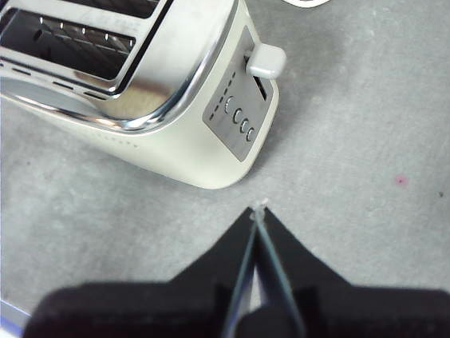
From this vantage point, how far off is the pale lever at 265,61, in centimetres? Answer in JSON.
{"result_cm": 28.4}
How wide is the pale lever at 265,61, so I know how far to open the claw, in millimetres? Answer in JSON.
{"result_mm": 31}
